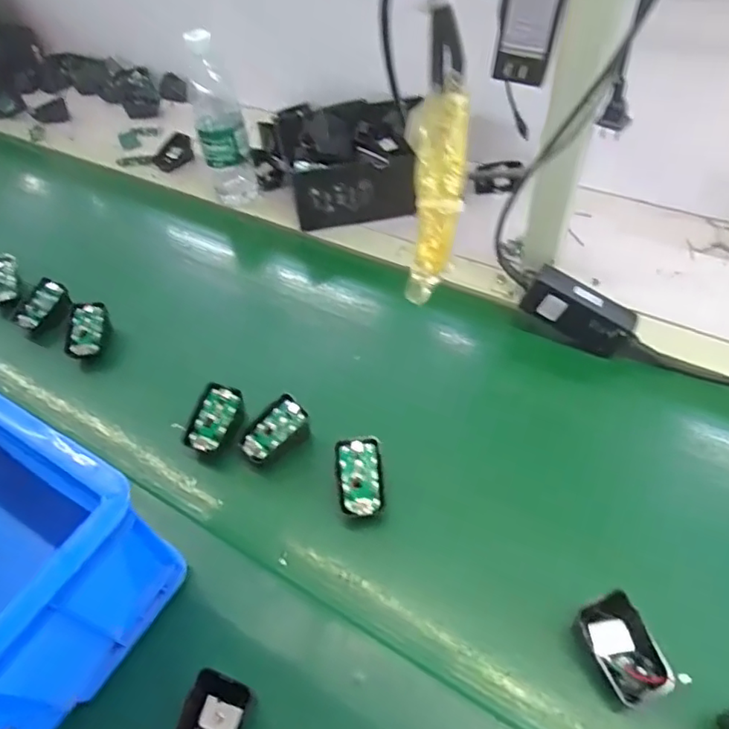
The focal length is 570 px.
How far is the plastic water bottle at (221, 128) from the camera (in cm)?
79.6
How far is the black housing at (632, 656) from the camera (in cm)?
41.3
